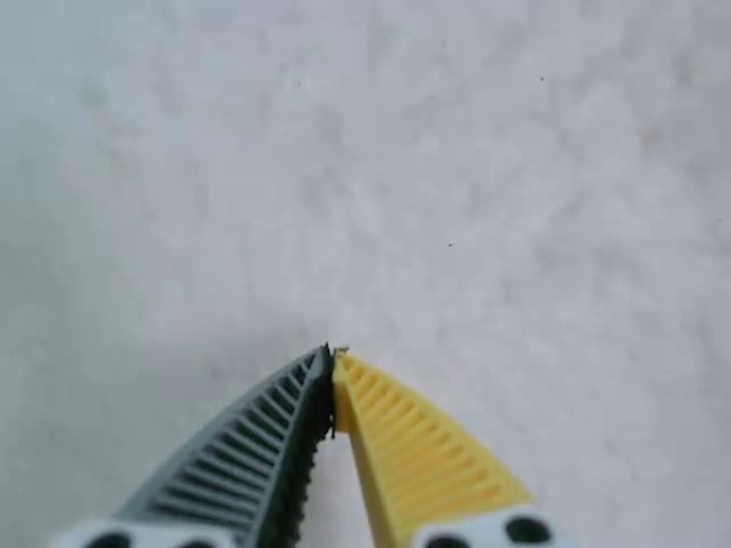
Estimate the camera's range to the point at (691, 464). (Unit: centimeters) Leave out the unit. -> 14.2
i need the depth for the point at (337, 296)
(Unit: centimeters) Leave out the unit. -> 16.1
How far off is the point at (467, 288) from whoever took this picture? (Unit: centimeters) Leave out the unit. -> 15.8
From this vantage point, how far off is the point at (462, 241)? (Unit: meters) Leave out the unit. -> 0.162
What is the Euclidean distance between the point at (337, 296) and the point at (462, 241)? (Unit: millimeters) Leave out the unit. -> 43
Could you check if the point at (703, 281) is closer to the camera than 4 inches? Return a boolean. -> False
